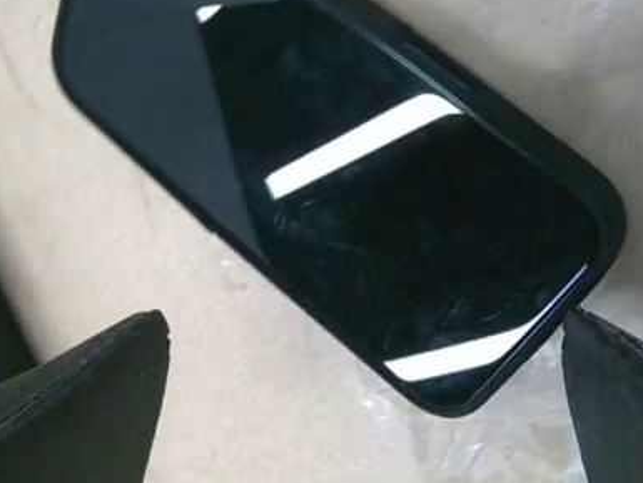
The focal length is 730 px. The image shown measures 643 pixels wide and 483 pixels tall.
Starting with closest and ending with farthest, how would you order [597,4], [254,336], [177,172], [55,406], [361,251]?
1. [55,406]
2. [597,4]
3. [361,251]
4. [177,172]
5. [254,336]

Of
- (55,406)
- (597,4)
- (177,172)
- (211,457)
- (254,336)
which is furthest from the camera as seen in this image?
(211,457)

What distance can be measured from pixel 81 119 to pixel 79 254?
0.050 m

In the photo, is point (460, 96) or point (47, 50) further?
point (47, 50)

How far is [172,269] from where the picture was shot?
229 millimetres

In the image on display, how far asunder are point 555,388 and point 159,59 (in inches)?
5.01

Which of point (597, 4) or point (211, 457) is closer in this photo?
point (597, 4)

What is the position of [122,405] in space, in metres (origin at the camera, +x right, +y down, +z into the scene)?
(-0.032, 0.027, 0.120)

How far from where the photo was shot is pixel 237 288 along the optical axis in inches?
8.51

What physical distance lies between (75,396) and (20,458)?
1.6 centimetres

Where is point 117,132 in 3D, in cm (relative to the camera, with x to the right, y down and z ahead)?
(-5.6, -3.0, 20.5)

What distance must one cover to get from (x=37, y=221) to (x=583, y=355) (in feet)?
0.645

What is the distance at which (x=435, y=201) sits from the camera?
159mm

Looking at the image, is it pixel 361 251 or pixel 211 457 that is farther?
pixel 211 457

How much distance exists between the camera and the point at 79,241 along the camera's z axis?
24.9 centimetres

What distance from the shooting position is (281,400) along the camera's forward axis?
22.5 cm

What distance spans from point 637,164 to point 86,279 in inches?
7.34

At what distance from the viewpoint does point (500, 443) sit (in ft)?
0.606

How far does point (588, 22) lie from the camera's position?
0.444 ft

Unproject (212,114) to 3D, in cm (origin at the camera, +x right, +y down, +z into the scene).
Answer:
(-2.7, -3.2, 18.4)

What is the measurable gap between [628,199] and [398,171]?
1.93 inches

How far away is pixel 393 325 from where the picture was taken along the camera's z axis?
0.178 m

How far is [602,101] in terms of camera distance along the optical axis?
0.457ft
